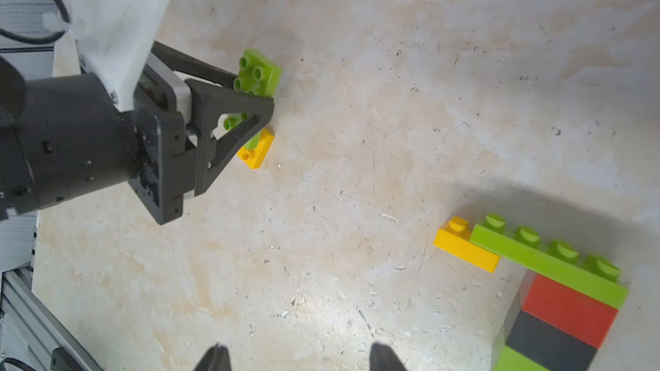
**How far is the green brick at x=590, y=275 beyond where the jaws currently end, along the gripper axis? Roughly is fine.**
5 centimeters

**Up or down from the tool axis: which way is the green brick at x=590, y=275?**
down

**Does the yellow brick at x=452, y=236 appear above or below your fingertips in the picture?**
above

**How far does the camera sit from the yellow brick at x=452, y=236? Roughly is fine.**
18 centimeters

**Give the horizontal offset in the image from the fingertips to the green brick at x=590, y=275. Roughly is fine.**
13 centimeters right

